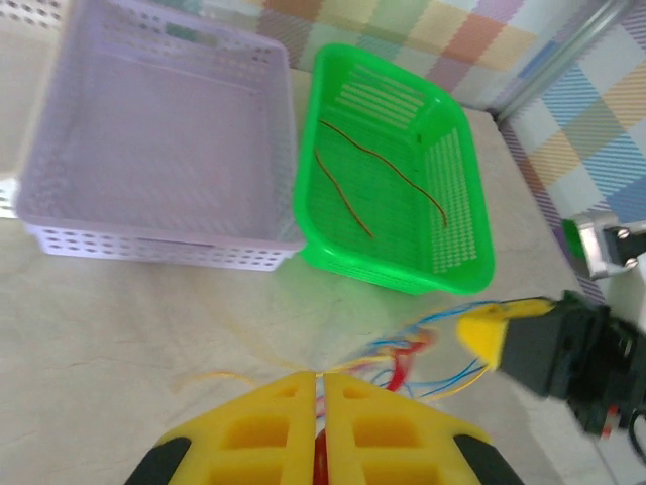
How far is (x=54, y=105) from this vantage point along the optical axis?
380 mm

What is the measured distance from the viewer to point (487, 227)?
51.2 cm

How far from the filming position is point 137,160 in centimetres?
46.9

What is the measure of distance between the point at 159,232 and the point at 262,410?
1.029ft

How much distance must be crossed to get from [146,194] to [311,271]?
21.2cm

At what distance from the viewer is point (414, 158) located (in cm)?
67.9

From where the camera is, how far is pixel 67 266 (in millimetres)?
384

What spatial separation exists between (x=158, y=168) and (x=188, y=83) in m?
0.161

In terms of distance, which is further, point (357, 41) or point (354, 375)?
point (357, 41)

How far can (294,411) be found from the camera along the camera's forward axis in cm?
7.2

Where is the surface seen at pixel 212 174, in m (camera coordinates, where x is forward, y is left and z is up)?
(0.502, 0.133, 0.088)

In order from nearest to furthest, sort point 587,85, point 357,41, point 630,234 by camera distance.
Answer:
point 630,234 < point 357,41 < point 587,85

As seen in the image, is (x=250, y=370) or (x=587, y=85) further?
(x=587, y=85)

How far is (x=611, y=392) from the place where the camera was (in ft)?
0.731

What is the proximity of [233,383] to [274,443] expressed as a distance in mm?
344

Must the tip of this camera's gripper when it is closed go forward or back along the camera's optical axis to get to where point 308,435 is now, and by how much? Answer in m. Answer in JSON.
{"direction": "back", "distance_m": 0.029}

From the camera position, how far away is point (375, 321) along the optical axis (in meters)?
0.494

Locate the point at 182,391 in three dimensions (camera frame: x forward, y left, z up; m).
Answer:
(0.371, 0.127, -0.139)

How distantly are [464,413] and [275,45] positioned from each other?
548 mm

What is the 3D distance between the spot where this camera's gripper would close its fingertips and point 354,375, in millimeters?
375

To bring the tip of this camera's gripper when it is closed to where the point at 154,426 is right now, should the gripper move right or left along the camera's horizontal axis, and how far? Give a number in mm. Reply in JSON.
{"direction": "left", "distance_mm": 145}

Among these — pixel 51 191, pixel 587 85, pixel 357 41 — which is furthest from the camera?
pixel 587 85

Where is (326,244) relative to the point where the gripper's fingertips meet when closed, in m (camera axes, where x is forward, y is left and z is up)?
(0.307, -0.008, 0.035)

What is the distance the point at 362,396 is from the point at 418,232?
0.538 metres

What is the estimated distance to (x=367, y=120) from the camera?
67.2cm

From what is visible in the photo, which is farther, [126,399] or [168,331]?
[168,331]

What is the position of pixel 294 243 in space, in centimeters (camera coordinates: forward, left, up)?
(40.5, 2.3, 0.1)
